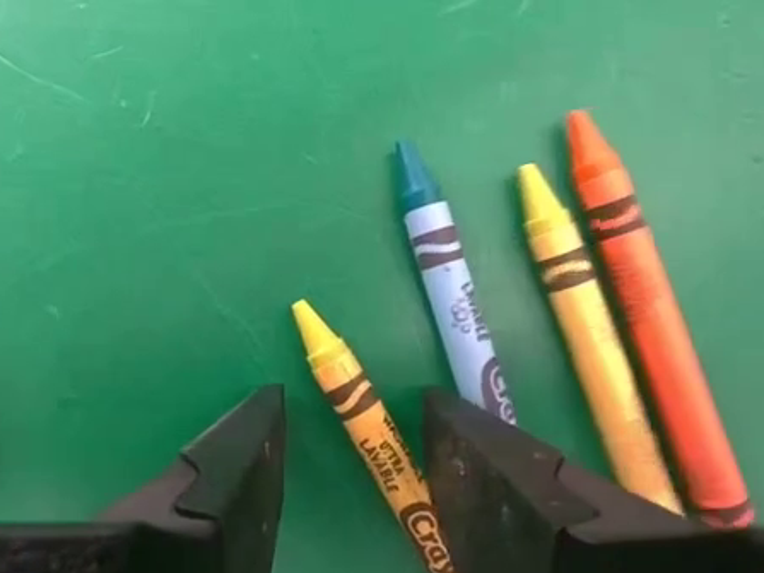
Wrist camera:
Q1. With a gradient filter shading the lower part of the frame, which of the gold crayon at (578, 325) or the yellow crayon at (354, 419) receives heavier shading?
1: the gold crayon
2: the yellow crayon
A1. 2

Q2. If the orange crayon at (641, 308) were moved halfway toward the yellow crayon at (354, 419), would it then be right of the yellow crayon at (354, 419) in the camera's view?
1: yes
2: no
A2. 1

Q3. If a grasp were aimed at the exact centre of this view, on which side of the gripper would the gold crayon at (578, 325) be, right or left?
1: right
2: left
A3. 1

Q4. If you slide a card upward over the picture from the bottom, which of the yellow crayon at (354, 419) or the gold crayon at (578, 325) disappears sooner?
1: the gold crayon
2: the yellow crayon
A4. 2

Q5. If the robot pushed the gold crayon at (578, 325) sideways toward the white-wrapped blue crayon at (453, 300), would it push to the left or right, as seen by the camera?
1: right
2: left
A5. 2

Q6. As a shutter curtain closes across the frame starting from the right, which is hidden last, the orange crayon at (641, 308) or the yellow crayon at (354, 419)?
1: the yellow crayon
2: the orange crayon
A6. 1

